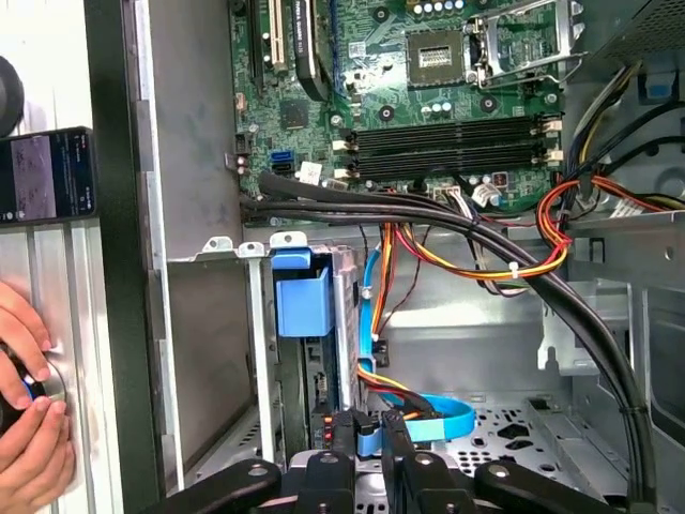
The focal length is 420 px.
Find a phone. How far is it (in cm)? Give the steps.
Position in the image: (46, 166)
Edges: (43, 132), (48, 222)
Span in pixels = √((48 - 43)² + (222 - 132)²) = 90 px
Physical span ≈ 7.9 cm
Depth = focal length × physical span / span in pixels = 420 × 7.9 / 90 = 36.9 cm
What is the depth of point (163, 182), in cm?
23.8
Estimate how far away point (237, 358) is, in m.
0.322
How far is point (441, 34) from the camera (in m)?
0.313
